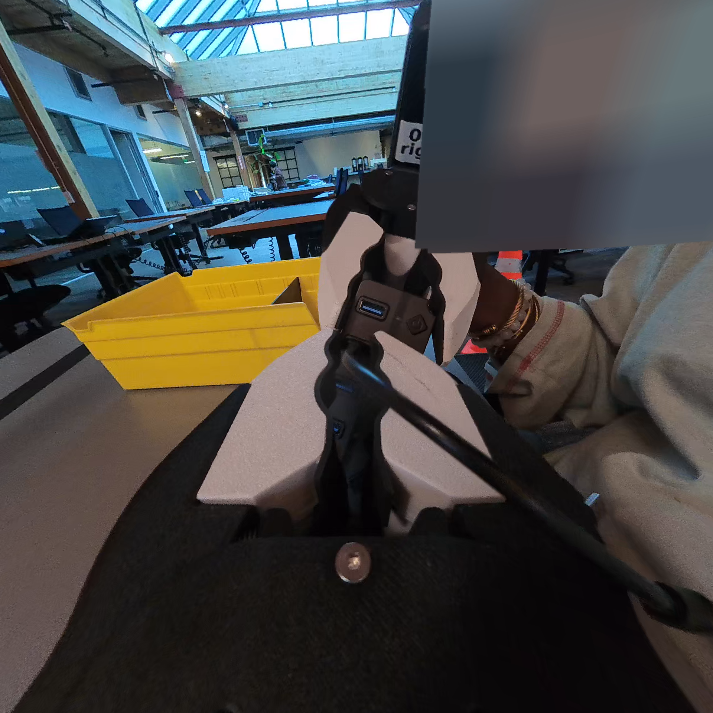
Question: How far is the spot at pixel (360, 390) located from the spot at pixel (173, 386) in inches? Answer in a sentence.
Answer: distance from the spot at pixel (360, 390) to the spot at pixel (173, 386) is roughly 12.7 inches

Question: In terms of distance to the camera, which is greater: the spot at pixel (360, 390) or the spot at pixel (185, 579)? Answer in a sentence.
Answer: As for the spot at pixel (360, 390) and the spot at pixel (185, 579), the farther away is the spot at pixel (360, 390).

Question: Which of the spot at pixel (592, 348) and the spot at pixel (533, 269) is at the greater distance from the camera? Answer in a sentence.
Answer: In terms of distance to the camera, between the spot at pixel (592, 348) and the spot at pixel (533, 269) the larger belongs to the spot at pixel (533, 269).

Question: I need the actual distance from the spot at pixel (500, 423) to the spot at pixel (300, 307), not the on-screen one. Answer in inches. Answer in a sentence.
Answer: The distance from the spot at pixel (500, 423) to the spot at pixel (300, 307) is 9.7 inches.

